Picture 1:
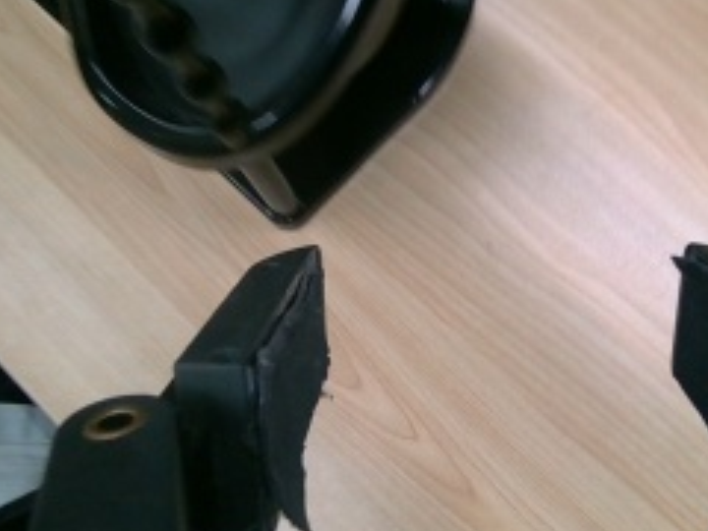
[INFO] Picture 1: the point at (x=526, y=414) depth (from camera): 12.6 inches
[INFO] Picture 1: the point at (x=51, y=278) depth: 14.5 inches
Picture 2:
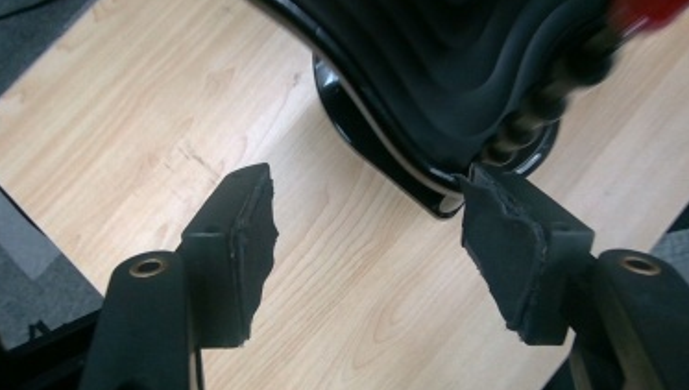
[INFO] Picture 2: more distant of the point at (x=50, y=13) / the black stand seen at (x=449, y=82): The point at (x=50, y=13)
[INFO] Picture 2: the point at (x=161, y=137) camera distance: 16.1 inches
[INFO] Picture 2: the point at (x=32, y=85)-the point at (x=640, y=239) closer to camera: The point at (x=640, y=239)
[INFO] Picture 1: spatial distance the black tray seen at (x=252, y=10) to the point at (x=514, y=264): 7.1 inches
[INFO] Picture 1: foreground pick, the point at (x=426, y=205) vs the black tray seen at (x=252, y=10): The black tray seen at (x=252, y=10)
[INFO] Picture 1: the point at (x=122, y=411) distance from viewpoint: 2.9 inches
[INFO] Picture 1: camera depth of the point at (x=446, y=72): 14.1 inches
